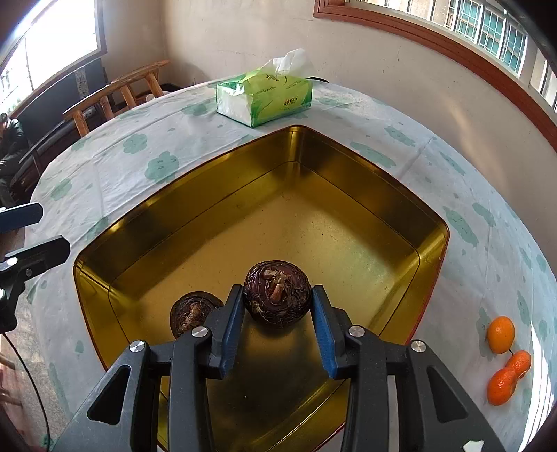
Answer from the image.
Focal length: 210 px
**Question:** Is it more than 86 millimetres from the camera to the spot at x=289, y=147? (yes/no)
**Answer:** Yes

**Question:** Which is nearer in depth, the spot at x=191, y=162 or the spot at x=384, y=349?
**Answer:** The spot at x=384, y=349

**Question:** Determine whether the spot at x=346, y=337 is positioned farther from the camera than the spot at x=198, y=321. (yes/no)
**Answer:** No

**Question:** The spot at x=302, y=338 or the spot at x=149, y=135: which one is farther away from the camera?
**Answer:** The spot at x=149, y=135

